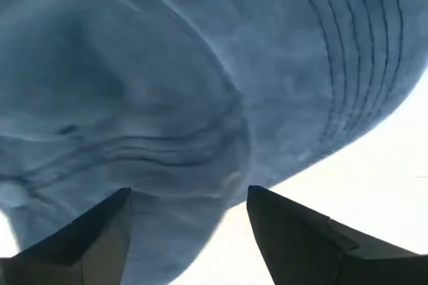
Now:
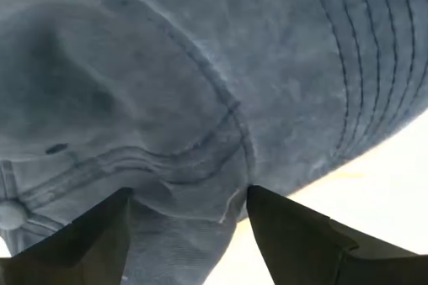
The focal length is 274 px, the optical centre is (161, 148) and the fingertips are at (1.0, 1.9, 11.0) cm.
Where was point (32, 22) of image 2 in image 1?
[65, 12]
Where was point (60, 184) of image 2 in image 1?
[64, 166]
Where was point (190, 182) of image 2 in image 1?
[187, 170]
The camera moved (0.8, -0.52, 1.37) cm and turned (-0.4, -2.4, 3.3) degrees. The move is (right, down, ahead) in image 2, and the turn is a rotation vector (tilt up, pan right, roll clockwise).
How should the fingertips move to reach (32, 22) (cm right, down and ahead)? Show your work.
Match in image 1: (65, 12)
Lens distortion: small
With the camera's turn undone = (65, 12) rotated by (0.4, 2.4, -3.3) degrees = (70, 17)
Shift in x = 70 - 32 = 38 px
Pixels from centre = 70 - 161 = -91 px
Depth = (focal length · move right - pixels from centre · move ahead) / shift = (274 · 0.8 - (-91) · 1.37) / 38 = (219.2 - (-124.67)) / 38 = 343.87 / 38 = 9.0 cm
Right of the camera = (x - centre x) · depth / focal length = (32 - 161) · 9.0 / 274 = -4.2 cm
Down from the camera = (y - centre y) · depth / focal length = (22 - 148) · 9.0 / 274 = -4.1 cm
From the fingertips = (right, down, depth) - fingertips = (-4.2, -4.1, 9.0) - (1.0, 1.9, 11.0) = (-5.2, -6.0, -2.0) cm
Between the fingers? no
